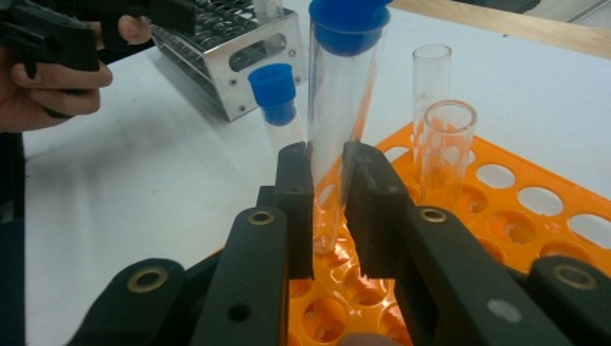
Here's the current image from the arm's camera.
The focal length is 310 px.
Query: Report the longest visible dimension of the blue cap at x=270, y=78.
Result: ~0.9 inches
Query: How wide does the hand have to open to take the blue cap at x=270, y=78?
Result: ~0.6 inches
